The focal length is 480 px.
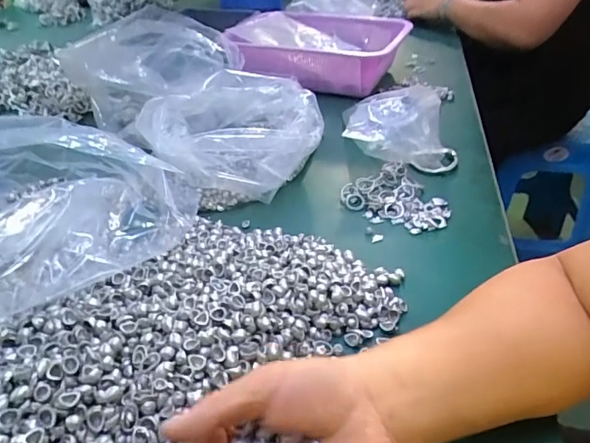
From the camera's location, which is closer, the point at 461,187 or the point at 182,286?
the point at 182,286

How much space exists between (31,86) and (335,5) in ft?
1.775

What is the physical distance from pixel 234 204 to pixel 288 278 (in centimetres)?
16.5

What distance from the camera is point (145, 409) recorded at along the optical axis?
295 mm

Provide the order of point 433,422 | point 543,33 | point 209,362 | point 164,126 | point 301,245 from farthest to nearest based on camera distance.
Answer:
point 543,33, point 164,126, point 301,245, point 209,362, point 433,422

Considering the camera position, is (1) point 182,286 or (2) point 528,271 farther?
(1) point 182,286

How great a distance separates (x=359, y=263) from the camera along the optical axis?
1.474ft

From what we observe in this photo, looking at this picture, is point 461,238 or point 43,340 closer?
point 43,340

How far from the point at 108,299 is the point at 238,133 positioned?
22.0 centimetres

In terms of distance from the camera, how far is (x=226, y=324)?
0.350 meters

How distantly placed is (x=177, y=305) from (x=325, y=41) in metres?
0.594

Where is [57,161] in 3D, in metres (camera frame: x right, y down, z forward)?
(-0.248, -0.063, 0.497)

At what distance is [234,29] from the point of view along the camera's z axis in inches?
31.19

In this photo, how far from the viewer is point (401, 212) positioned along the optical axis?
51.2cm

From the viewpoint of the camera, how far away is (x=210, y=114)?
60.5 cm

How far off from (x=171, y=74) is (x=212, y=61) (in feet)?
0.211

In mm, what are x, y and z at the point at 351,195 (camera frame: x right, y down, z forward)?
(64, -29, 537)

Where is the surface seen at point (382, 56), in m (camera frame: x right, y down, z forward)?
(0.127, -0.241, 0.696)

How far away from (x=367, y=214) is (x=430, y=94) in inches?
8.25

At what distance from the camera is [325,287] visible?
1.314 ft

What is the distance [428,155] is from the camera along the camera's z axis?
581 millimetres

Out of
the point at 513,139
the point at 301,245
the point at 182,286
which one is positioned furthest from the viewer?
the point at 513,139

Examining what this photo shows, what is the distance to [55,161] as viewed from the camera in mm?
497
